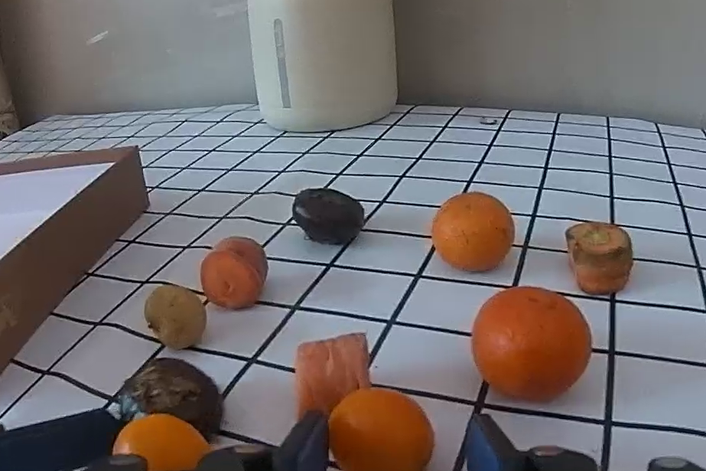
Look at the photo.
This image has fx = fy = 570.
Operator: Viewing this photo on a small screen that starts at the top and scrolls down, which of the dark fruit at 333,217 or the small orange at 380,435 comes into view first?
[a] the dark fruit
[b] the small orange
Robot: [a]
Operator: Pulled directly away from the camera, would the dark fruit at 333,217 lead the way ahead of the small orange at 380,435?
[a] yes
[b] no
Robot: [a]
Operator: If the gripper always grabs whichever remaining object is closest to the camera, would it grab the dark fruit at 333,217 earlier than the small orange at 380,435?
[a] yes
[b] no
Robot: [b]
